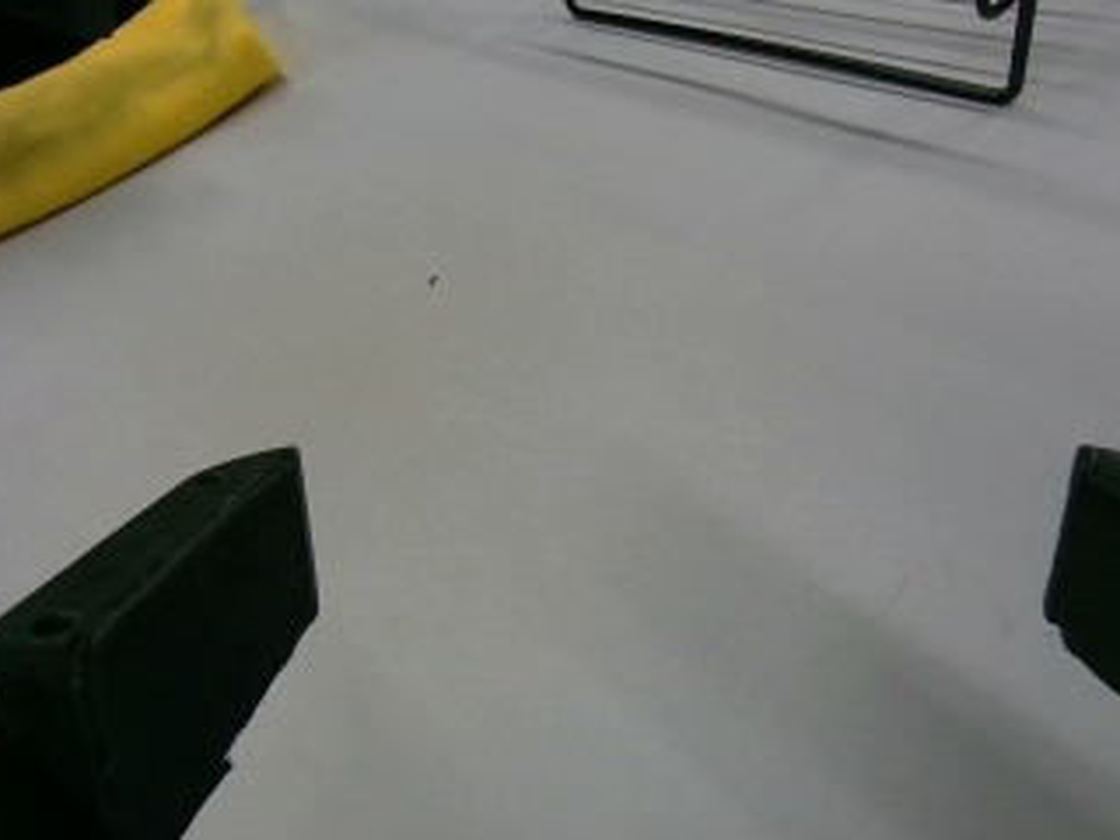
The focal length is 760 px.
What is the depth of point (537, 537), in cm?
17.4
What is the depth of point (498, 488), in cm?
18.6
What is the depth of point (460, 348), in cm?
22.1
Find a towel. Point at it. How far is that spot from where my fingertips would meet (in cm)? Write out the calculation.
Where the fingertips would meet: at (667, 463), depth ~ 11.2 cm
Towel: at (43, 141), depth ~ 34.9 cm
Ahead = object depth - fingertip depth = 34.9 - 11.2 = 23.7 cm
Right of the fingertips ~ -27.0 cm
Down from the fingertips ~ -13.5 cm
Distance = sqrt(ahead**2 + right**2 + down**2) = sqrt(23.7**2 + (-27.0)**2 + (-13.5)**2) = 38.4 cm
